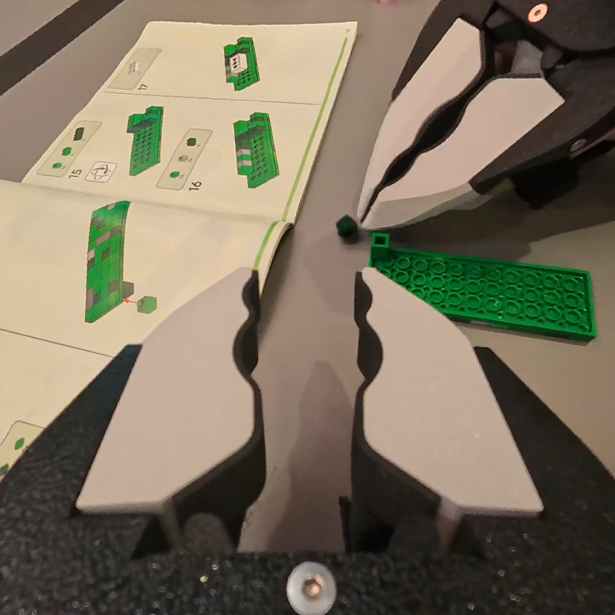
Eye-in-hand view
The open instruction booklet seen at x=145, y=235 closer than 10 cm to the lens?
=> no
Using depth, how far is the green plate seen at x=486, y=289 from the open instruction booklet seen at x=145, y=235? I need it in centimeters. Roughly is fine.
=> 16 cm
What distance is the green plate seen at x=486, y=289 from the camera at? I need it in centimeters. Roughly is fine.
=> 19 cm
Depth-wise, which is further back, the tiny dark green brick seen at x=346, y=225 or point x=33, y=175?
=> point x=33, y=175
